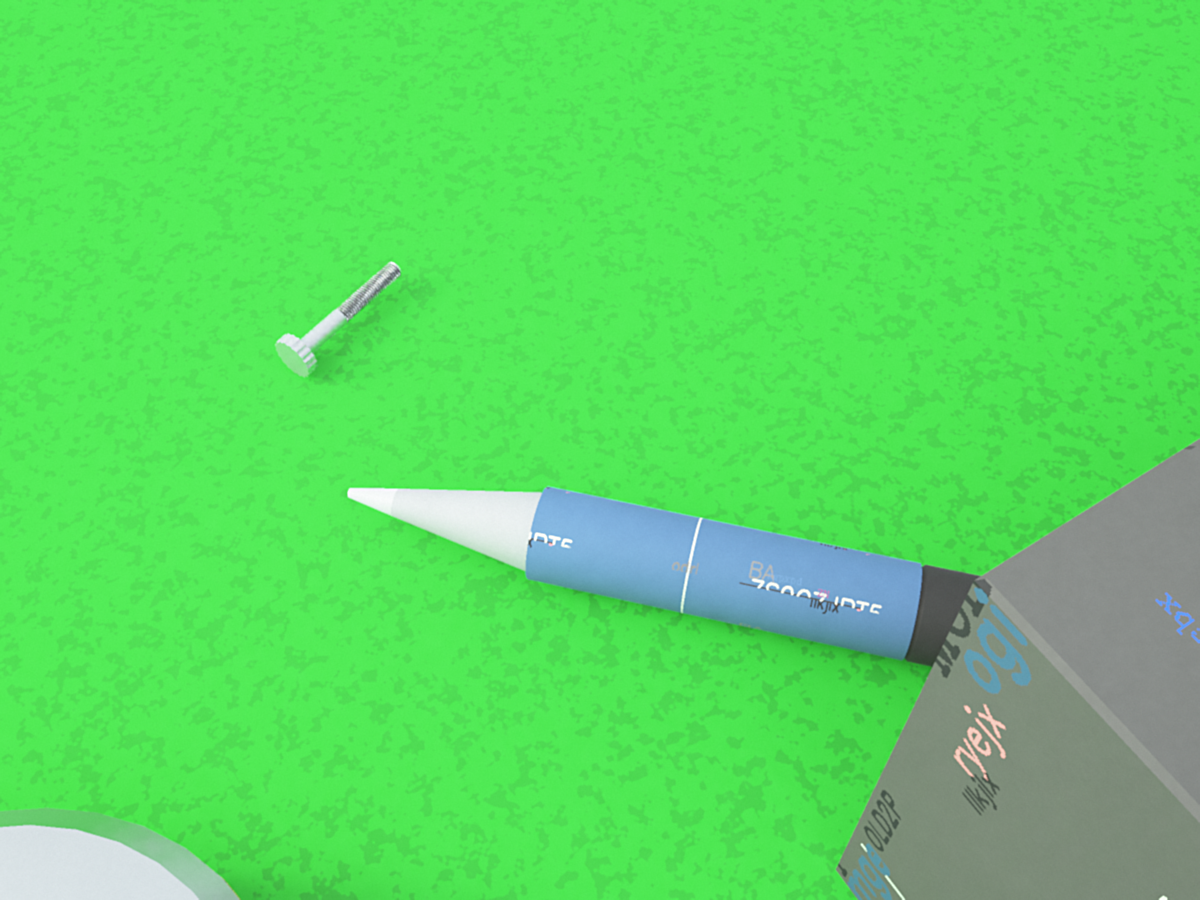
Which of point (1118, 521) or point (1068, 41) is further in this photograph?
point (1068, 41)

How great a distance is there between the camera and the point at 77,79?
330 millimetres

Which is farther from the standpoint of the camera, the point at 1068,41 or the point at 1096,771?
the point at 1068,41

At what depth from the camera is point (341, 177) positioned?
12.19 inches

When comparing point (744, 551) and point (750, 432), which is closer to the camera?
point (744, 551)

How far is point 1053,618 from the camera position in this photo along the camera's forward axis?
131 mm

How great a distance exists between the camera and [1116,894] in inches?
5.45

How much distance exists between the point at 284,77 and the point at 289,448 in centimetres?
11.9

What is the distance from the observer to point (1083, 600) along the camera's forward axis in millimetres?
132

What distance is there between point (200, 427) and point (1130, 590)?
192 millimetres

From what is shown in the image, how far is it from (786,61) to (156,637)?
0.212m

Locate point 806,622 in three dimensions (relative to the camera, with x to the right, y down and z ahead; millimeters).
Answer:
(36, 30, 227)

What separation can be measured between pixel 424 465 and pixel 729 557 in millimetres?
69

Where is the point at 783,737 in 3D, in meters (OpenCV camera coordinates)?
(0.032, 0.051, 0.227)

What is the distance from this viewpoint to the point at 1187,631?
0.130 meters

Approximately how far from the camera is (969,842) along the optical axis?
6.46 inches

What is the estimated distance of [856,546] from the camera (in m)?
0.250
